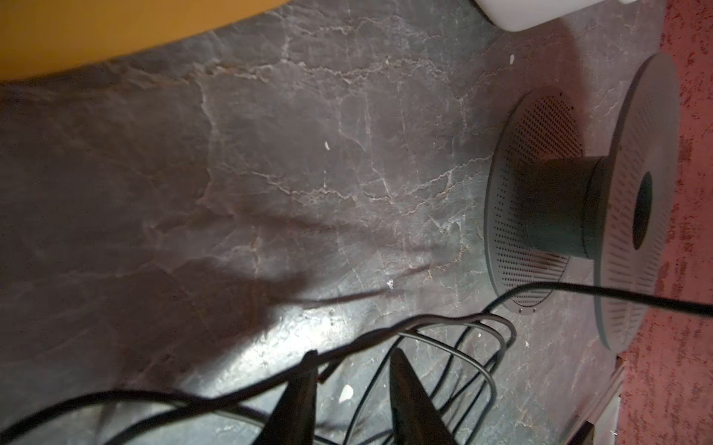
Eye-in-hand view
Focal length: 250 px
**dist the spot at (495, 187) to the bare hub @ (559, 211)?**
5.9 centimetres

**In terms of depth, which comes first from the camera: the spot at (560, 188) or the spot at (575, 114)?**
the spot at (560, 188)

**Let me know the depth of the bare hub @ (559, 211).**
19.8 centimetres

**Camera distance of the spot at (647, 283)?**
21.0 centimetres

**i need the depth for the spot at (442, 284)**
17.2 centimetres

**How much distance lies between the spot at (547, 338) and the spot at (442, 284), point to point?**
21.1 centimetres

